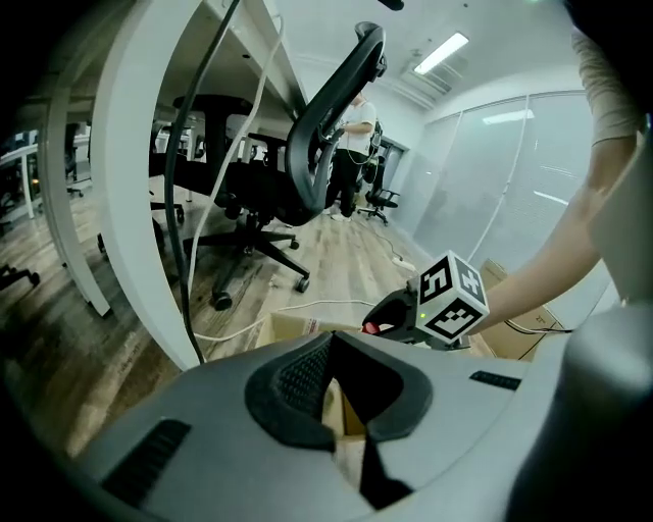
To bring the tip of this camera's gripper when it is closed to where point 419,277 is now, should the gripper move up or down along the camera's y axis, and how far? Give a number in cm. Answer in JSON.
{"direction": "up", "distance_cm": 2.7}

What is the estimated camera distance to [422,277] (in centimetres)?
19.1

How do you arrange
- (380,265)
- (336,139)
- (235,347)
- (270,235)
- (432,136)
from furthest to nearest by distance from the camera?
(432,136)
(380,265)
(270,235)
(336,139)
(235,347)

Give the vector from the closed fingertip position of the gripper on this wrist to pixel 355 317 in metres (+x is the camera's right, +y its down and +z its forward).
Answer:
(0.116, 0.217, 0.568)

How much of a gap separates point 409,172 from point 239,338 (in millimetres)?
3744

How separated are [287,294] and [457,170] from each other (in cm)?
253.3

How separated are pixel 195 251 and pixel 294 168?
307 mm

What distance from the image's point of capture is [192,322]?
15.67 inches

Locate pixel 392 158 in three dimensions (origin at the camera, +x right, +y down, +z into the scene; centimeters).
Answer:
(156.7, -248.1, 324.8)

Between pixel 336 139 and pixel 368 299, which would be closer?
pixel 336 139

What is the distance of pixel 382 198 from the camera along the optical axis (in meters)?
2.67

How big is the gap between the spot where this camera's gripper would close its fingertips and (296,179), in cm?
39.6

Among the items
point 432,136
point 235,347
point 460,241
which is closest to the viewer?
point 235,347

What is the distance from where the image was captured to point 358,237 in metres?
1.70

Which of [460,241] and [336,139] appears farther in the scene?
[460,241]

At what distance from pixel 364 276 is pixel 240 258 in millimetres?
750

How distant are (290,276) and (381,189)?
8.550 feet

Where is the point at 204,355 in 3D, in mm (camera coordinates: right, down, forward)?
(-365, 285, 337)

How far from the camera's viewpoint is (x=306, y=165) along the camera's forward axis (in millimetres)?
399

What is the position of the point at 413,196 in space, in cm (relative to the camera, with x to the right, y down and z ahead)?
(157.5, -116.5, 253.1)

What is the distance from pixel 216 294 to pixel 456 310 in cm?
61.4

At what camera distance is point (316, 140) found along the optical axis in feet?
1.43

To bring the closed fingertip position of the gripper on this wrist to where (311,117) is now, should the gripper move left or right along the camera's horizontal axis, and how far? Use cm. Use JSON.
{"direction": "left", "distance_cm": 5.3}

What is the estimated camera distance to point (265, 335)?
34.8 centimetres

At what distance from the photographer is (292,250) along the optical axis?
1004 millimetres

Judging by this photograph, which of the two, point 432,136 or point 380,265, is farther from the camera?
point 432,136

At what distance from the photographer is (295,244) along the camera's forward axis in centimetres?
100.7
